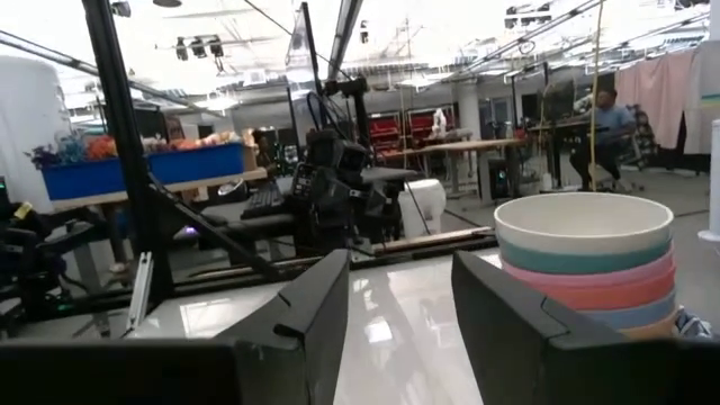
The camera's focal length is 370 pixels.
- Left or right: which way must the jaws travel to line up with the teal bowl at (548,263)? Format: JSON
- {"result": "right"}
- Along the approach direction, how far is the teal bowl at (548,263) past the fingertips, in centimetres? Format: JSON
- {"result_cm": 18.6}
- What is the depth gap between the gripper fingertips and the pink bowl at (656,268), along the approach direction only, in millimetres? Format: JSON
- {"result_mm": 171}
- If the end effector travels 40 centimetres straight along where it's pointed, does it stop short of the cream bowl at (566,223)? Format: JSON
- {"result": false}
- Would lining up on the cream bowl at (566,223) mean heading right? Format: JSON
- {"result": true}
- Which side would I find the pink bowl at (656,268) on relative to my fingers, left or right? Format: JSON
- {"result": "right"}
